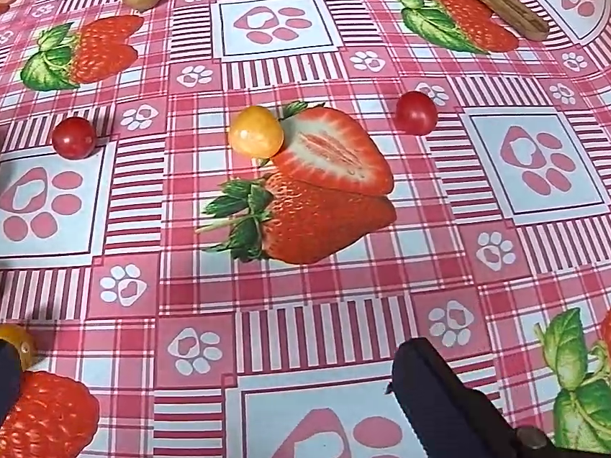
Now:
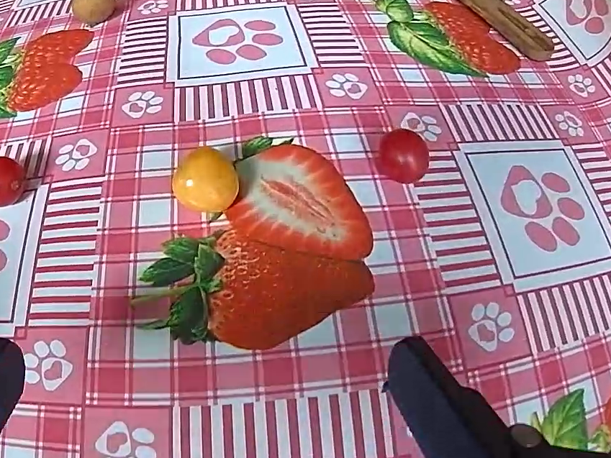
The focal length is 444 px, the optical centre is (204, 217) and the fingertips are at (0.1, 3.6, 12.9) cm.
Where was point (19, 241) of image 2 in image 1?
[92, 188]
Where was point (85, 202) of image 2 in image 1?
[150, 154]
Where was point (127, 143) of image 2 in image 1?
[184, 107]
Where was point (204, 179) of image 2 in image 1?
[256, 130]
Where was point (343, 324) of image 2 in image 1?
[373, 244]
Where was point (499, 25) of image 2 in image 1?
[500, 11]
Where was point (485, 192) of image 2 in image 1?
[487, 146]
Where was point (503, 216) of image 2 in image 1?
[503, 165]
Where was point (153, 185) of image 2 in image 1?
[209, 139]
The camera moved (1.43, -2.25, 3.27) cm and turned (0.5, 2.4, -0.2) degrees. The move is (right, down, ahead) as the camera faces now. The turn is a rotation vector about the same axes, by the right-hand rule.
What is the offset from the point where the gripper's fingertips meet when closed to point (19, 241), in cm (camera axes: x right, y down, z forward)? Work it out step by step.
Same point in image 1: (92, 188)
Lens distortion: too large to triangulate
Depth by eye: about 17.1 cm
Right of the camera: about -7.6 cm
Down from the camera: about 1.0 cm
Offset = (right, down, depth) - fingertips = (-7.6, 1.0, 17.1) - (0.1, 3.6, 12.9) = (-7.7, -2.6, 4.2) cm
Would closing now pinch that exact spot? no
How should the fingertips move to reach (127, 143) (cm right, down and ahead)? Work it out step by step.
Same point in image 1: (184, 107)
Lens distortion: small
Without the rotation = (184, 107) rotated by (-0.5, -2.4, 0.2) degrees = (166, 111)
Parallax in x = 166 - 127 = 39 px
Pixels from centre = 166 - 204 = -38 px
Depth = (focal length * move right - pixels from centre * move ahead) / parallax = (444 * 1.43 - (-38) * 3.27) / 39 = (634.92 - (-124.26)) / 39 = 759.18 / 39 = 19.5 cm
Right of the camera = (x - centre x) * depth / focal length = (127 - 204) * 19.5 / 444 = -3.4 cm
Down from the camera = (y - centre y) * depth / focal length = (143 - 217) * 19.5 / 444 = -3.2 cm
Offset = (right, down, depth) - fingertips = (-3.4, -3.2, 19.5) - (0.1, 3.6, 12.9) = (-3.5, -6.8, 6.6) cm
Would closing now pinch that exact spot? no
